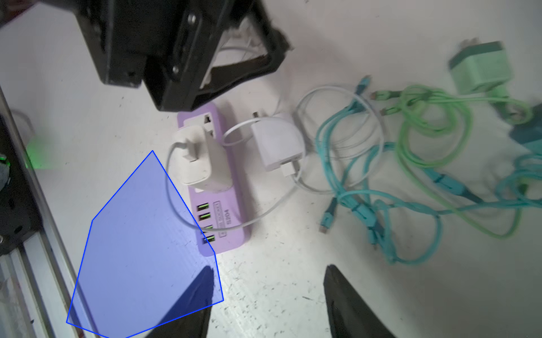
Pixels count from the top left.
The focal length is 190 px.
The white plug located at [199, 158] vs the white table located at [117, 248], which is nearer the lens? white plug
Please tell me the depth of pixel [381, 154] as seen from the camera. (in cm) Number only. 22.4
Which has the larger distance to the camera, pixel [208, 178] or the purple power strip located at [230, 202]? purple power strip located at [230, 202]
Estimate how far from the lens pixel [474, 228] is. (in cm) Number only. 19.9
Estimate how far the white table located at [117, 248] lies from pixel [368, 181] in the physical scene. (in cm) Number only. 30.6
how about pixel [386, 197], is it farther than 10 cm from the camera Yes.
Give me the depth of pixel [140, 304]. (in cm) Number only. 21.2
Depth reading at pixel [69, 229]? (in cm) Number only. 23.9
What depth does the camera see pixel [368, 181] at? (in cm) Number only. 21.9
